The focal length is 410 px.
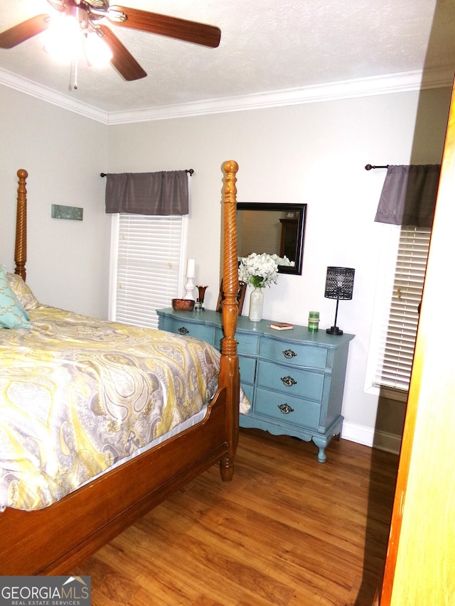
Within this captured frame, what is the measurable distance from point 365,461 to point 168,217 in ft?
8.86

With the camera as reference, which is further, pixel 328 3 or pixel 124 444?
pixel 328 3

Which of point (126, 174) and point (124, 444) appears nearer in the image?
point (124, 444)

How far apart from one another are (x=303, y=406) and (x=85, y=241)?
2.72 m

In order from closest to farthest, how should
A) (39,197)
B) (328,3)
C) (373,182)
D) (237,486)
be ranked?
(328,3), (237,486), (373,182), (39,197)

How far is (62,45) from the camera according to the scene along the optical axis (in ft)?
6.82

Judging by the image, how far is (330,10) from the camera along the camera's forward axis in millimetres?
2164

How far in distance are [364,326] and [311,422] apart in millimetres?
832

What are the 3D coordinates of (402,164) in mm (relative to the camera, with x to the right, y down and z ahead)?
(1236, -978, 2918)

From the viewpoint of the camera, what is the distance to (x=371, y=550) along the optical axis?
2002 mm

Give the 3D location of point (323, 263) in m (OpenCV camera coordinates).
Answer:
(0.75, -0.31, 3.26)

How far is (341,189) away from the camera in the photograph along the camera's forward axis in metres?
3.15

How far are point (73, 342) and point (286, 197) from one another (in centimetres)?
205

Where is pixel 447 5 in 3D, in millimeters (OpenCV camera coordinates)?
(1083, -1466, 2037)

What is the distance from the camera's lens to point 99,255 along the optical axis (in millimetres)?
4352

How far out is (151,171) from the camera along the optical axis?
4039 millimetres

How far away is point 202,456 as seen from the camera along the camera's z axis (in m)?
2.24

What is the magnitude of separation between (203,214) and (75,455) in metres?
2.68

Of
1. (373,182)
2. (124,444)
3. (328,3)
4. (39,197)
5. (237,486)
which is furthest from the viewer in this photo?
(39,197)

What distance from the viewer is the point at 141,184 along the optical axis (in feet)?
13.1

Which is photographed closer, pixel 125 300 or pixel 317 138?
pixel 317 138

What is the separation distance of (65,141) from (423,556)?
414cm

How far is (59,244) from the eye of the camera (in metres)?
3.95
